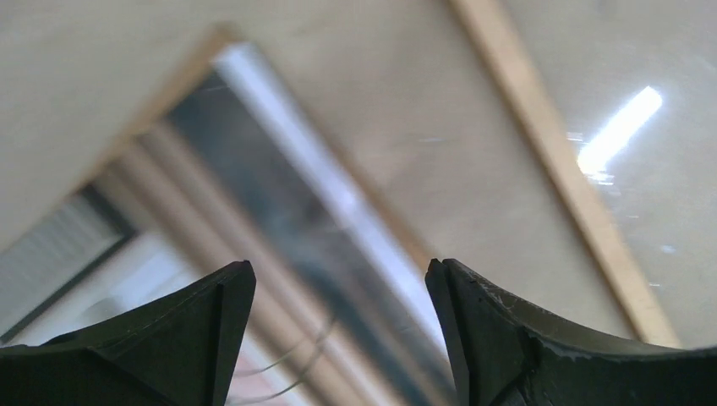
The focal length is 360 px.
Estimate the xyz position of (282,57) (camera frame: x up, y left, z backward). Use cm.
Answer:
(8.2, 4.4, -19.7)

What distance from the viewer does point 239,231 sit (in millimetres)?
223

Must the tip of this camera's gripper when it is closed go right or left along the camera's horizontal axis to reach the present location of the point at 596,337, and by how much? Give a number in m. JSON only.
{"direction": "right", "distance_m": 0.054}

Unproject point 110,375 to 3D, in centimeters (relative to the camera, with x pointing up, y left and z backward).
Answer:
(-3.1, 4.7, -6.6)

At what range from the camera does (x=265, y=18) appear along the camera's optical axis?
19.3 centimetres

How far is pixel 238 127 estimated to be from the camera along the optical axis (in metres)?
0.208

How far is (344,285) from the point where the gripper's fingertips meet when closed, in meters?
0.083

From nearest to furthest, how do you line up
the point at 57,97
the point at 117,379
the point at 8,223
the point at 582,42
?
the point at 117,379 → the point at 582,42 → the point at 57,97 → the point at 8,223

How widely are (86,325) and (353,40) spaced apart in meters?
0.259

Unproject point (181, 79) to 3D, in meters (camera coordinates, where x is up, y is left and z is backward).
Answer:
(0.072, 0.103, -0.204)

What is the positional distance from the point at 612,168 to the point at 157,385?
230 mm

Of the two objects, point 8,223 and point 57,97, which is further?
point 8,223

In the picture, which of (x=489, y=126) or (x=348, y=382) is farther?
(x=348, y=382)

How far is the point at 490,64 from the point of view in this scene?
7.55 inches

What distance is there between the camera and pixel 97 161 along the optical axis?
21.9 cm

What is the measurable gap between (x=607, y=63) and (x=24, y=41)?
32.1 cm

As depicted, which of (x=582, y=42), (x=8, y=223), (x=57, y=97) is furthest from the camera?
(x=8, y=223)

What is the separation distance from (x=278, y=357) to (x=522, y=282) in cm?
16.7

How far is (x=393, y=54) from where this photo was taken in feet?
0.635

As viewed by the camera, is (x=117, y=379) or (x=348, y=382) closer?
(x=117, y=379)

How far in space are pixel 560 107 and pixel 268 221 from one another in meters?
0.177

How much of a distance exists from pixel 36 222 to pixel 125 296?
7.3 centimetres

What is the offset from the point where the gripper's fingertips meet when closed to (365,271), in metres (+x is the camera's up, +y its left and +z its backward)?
(-0.015, -0.009, -0.076)

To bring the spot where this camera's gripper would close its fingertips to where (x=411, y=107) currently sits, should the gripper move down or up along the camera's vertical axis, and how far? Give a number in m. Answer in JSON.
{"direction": "up", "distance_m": 0.079}

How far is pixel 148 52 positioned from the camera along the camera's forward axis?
0.661 feet

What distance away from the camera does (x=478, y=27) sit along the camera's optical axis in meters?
0.188

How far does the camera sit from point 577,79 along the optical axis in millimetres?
191
